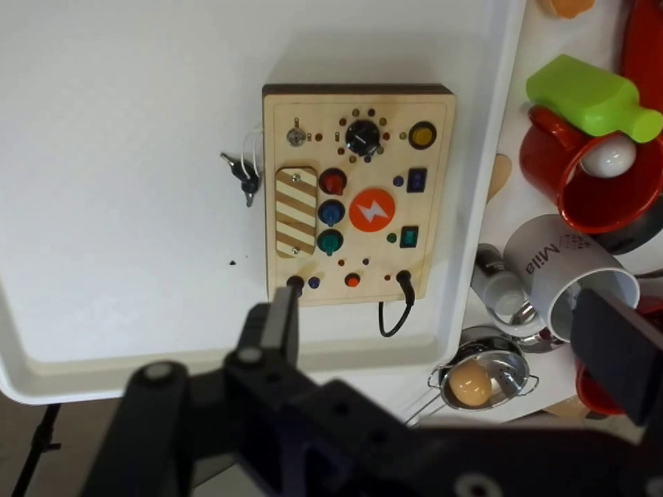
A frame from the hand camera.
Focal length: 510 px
Input: Looking at this photo, what's the depth of the small red button at [351, 279]?
Output: About 45.8 centimeters
Input: Does the point at [61, 397] or the round yellow button at [423, 136] sit farther from the camera?
Output: The point at [61, 397]
Input: Give me the range from the camera to the point at [28, 96].
Output: About 36.9 centimeters
Input: How far away from the viewer does the point at [33, 271] sit?
Output: About 44.2 centimeters
